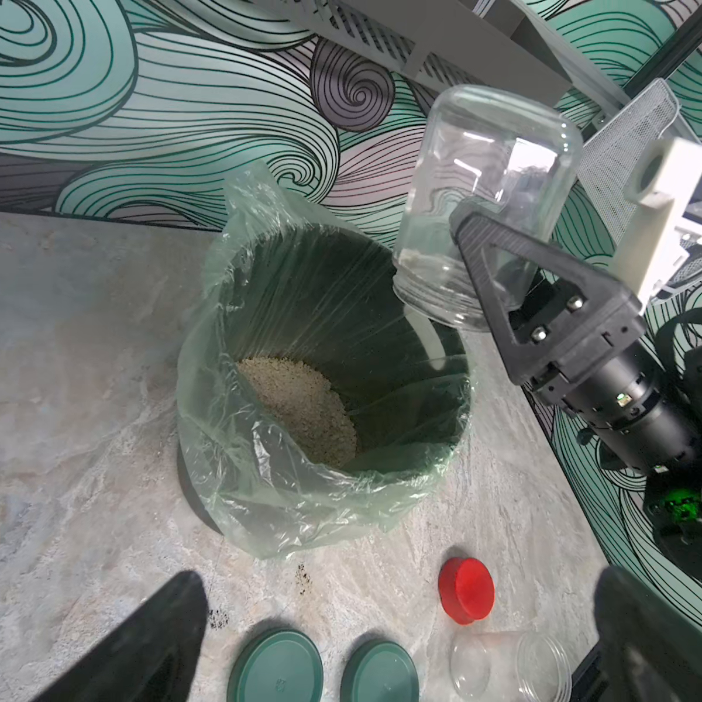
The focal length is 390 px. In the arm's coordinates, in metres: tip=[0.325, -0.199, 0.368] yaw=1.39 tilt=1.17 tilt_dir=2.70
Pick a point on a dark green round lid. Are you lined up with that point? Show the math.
Dark green round lid: at (381, 678)
Where the gripper would land, going straight down: (187, 639)
Offset right in the image ≈ 0.195 m
Offset up in the image ≈ -0.027 m
Image right, in the arm's axes = (cos(yaw), sin(yaw)) = (cos(1.39), sin(1.39)) = (0.180, 0.984)
Image up, in the arm's axes = (-sin(yaw), cos(yaw)) = (-0.984, 0.180)
Move = offset right × image right + offset up × image up = 0.195 × (0.180, 0.984) + (-0.027) × (-0.984, 0.180) = (0.062, 0.187) m
Goal = tip + move = (0.325, -0.199) + (0.062, 0.187) = (0.387, -0.012) m
Length of the move = √(0.062² + 0.187²) = 0.197 m
Lined up (within 0.02 m)? 0.197 ≥ 0.02, so no
